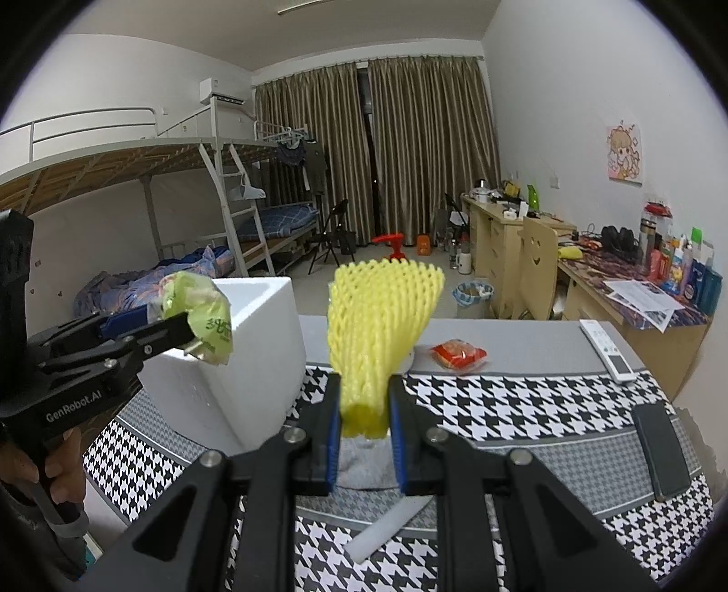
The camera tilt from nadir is 65°.
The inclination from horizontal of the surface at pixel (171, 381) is 89°.
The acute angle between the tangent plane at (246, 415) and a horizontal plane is 89°.
